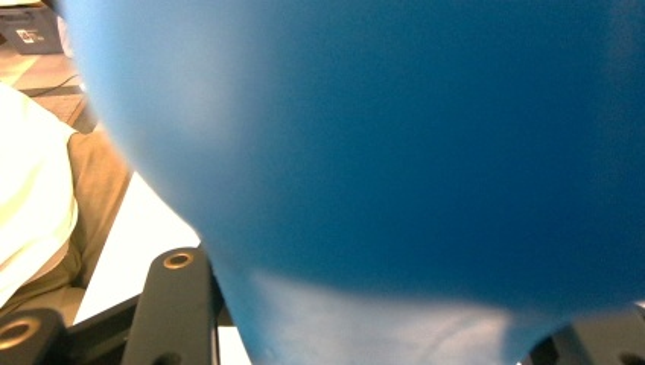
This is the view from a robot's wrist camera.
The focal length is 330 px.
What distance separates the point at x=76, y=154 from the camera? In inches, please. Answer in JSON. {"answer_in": 14}
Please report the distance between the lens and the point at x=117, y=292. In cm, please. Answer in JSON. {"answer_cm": 18}
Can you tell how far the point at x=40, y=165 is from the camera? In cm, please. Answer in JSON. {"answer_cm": 32}
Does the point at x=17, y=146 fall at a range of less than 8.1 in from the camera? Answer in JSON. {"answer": false}
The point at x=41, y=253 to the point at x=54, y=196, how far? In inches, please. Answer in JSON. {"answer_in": 2}
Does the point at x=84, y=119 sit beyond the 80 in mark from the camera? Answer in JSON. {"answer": false}
